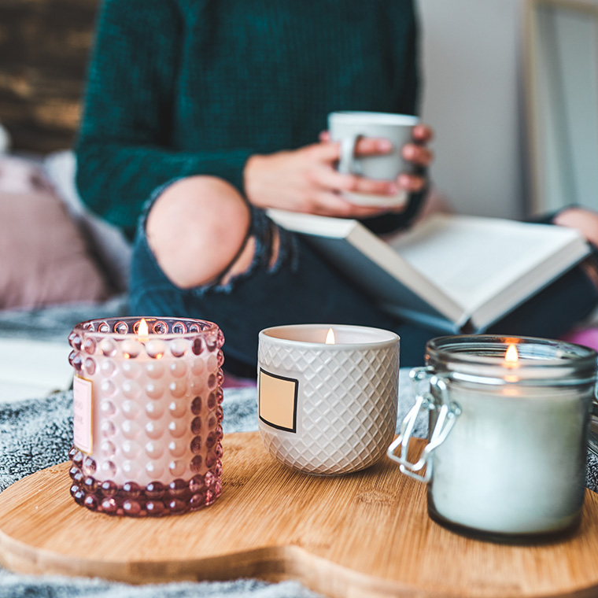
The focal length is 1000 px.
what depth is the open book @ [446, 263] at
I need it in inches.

42 in

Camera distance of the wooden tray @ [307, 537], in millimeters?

504 mm

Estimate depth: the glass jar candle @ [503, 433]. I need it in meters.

0.48 m

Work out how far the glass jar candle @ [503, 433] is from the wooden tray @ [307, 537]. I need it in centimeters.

11 cm

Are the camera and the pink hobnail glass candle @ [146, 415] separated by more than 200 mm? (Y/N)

Y

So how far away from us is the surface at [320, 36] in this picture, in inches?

52 in

